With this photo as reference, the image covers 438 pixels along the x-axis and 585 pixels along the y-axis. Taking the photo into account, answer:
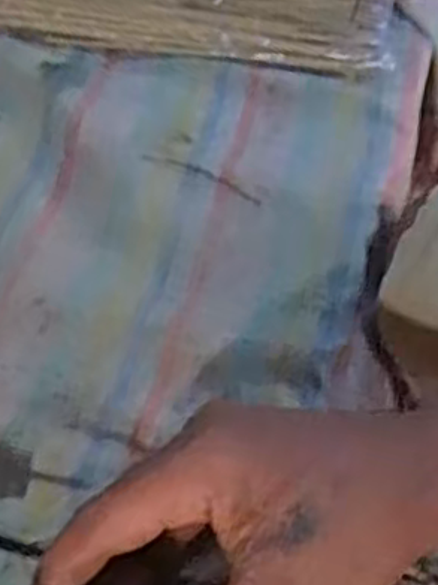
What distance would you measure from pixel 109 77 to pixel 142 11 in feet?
0.148

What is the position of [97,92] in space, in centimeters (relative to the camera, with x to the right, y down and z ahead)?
(-6.3, -10.6, 49.6)

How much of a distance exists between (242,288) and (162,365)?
52 mm

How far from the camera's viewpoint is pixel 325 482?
29.4cm

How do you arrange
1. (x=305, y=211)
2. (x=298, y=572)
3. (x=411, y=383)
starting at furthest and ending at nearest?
(x=305, y=211) → (x=411, y=383) → (x=298, y=572)

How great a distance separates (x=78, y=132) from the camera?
484 millimetres

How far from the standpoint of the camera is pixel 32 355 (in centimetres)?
42.7

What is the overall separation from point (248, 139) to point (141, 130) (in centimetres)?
5.6

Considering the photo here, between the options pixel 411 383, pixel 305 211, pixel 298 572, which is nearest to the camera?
pixel 298 572

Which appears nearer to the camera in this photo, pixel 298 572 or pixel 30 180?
pixel 298 572

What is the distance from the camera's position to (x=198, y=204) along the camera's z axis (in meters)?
0.457

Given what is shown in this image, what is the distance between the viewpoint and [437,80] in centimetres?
51.4

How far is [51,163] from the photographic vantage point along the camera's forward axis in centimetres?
48.0

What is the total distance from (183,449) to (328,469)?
47mm

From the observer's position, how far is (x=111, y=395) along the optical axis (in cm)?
41.1

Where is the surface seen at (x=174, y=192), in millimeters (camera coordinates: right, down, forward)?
(-22, -50, 461)

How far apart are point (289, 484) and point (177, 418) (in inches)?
4.44

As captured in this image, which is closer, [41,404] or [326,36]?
[41,404]

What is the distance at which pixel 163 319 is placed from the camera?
0.425 m

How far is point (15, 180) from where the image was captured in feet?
1.570

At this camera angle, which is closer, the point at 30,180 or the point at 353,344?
the point at 353,344

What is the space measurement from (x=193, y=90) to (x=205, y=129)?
0.025 m

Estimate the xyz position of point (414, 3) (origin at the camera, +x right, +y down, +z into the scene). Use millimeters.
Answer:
(108, -160, 500)
